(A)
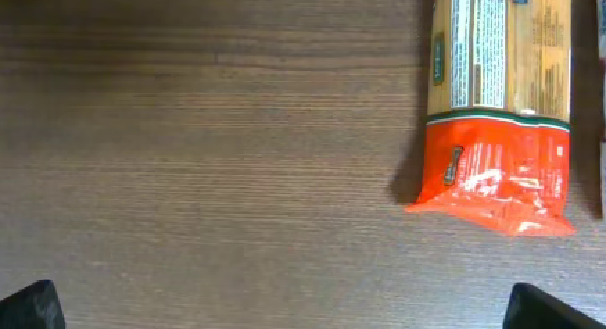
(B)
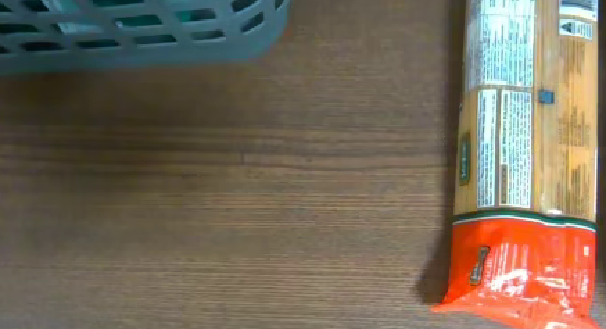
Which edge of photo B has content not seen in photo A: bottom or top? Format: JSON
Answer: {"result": "top"}
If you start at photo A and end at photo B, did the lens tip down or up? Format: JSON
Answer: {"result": "up"}
